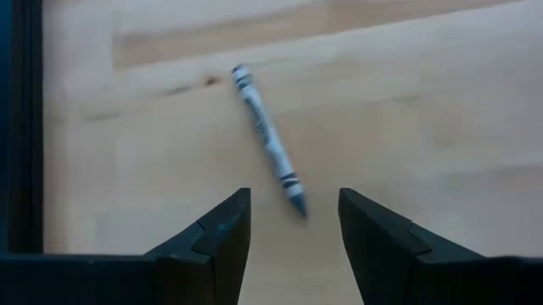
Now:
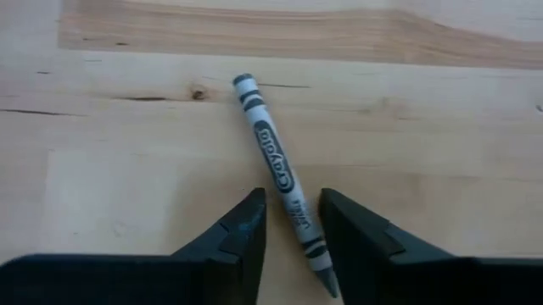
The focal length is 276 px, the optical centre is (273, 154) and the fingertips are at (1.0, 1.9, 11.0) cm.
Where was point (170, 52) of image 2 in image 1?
[186, 58]
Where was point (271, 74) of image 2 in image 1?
[256, 58]
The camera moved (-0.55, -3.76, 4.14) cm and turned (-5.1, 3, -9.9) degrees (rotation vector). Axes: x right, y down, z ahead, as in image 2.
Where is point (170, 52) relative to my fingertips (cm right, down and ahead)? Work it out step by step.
In image 1: (186, 58)
Lens distortion: small
With the camera's turn undone = (186, 58) rotated by (5.1, -3, 9.9) degrees = (187, 12)
Shift in y = 12 − 52 = -40 px
Pixels from centre = 12 − 154 = -142 px
Depth = (focal length × move down − pixels from centre × move ahead) / shift = (276 × (-3.76) − (-142) × 4.14) / (-40) = (-1037.76 − (-587.88)) / (-40) = -449.88 / (-40) = 11.2 cm
Right of the camera = (x − centre x) × depth / focal length = (170 − 273) × 11.2 / 276 = -4.2 cm
Down from the camera = (y − centre y) × depth / focal length = (52 − 154) × 11.2 / 276 = -4.1 cm
Offset = (right, down, depth) − fingertips = (-4.2, -4.1, 11.2) − (1.0, 1.9, 11.0) = (-5.2, -6.0, 0.2) cm
Between the fingers? no
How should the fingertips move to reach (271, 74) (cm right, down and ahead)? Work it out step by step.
In image 1: (256, 58)
Lens distortion: small
With the camera's turn undone = (256, 58) rotated by (5.1, -3, 9.9) degrees = (260, 26)
Shift in y = 26 − 74 = -48 px
Pixels from centre = 26 − 154 = -128 px
Depth = (focal length × move down − pixels from centre × move ahead) / shift = (276 × (-3.76) − (-128) × 4.14) / (-48) = (-1037.76 − (-529.92)) / (-48) = -507.84 / (-48) = 10.6 cm
Right of the camera = (x − centre x) × depth / focal length = (271 − 273) × 10.6 / 276 = -0.1 cm
Down from the camera = (y − centre y) × depth / focal length = (74 − 154) × 10.6 / 276 = -3.1 cm
Offset = (right, down, depth) − fingertips = (-0.1, -3.1, 10.6) − (1.0, 1.9, 11.0) = (-1.1, -5.0, -0.4) cm
Between the fingers? no
